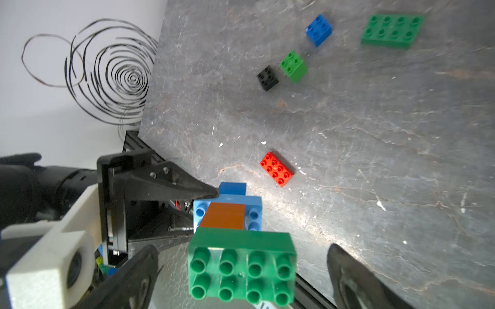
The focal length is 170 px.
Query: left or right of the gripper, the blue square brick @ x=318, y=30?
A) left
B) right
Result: B
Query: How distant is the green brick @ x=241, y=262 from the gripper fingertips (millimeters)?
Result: 9 millimeters
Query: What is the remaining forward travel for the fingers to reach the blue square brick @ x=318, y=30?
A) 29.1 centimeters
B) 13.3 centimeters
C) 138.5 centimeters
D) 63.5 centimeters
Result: A
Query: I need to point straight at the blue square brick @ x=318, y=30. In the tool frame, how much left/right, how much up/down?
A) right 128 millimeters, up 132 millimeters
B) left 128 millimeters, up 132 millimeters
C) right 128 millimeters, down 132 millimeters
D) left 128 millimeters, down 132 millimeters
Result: A
